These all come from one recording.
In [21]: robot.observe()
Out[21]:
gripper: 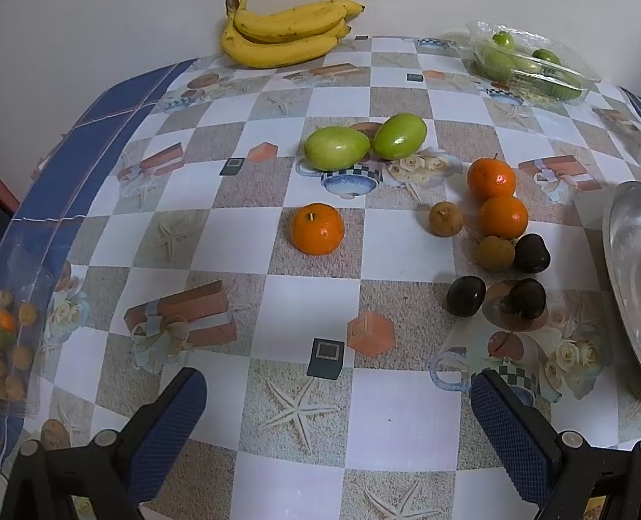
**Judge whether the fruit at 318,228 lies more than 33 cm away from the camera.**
no

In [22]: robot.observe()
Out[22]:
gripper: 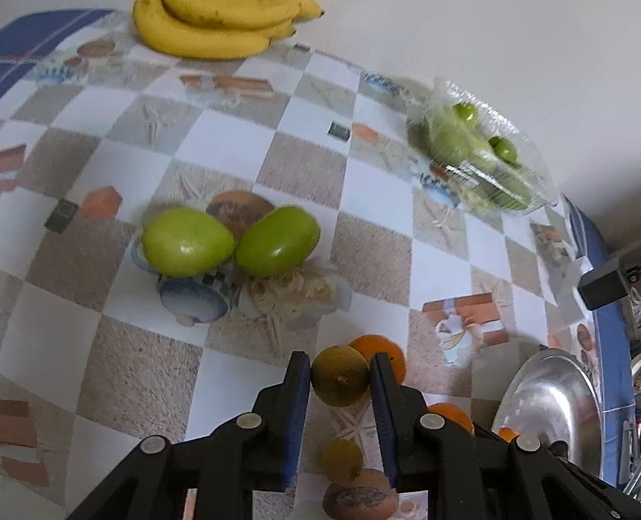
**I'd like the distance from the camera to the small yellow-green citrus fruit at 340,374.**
11.5 cm

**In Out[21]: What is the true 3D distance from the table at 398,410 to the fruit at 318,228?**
12.2 cm

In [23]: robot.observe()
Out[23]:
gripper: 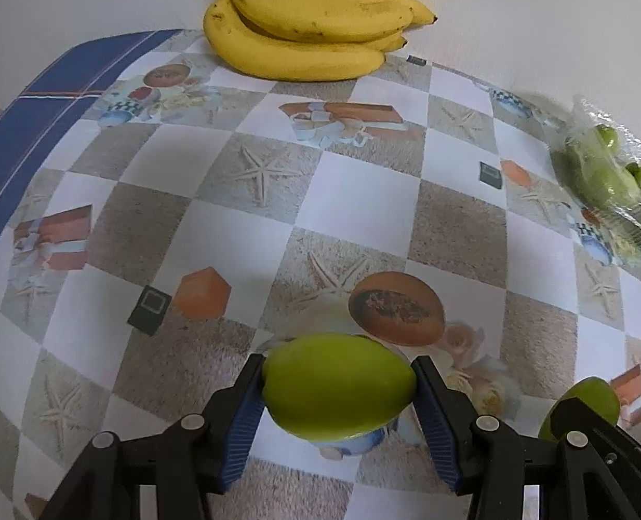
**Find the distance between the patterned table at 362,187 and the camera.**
19.2 cm

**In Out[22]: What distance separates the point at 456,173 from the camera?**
31.4 cm

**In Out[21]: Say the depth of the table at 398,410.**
16.5 cm

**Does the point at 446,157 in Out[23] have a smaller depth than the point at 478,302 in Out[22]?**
yes

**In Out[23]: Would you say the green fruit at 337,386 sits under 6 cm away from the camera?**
no

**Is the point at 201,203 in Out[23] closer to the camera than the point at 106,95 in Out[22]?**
yes

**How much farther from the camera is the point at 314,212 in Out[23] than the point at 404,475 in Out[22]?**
12.1 cm

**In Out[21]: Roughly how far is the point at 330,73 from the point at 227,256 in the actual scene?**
27.5 cm

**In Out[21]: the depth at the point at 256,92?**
35.3 cm

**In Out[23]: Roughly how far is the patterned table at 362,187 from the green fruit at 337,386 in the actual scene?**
13.3 cm

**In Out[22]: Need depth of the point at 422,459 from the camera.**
6.4 cm

